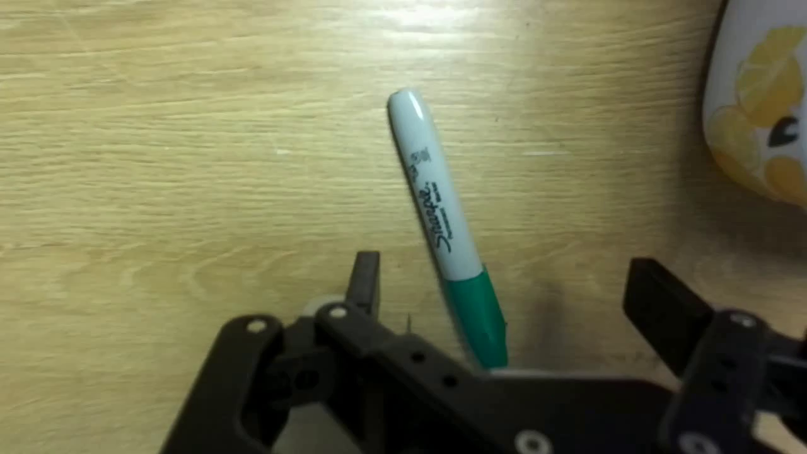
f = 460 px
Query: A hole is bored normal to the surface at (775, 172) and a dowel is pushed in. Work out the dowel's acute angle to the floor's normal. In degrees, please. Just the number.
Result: 89
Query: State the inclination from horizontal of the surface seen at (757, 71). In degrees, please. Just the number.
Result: 88
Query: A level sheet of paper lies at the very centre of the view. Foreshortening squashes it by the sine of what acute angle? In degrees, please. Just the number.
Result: 76
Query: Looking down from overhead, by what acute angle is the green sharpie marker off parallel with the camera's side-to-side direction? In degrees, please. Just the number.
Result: 69
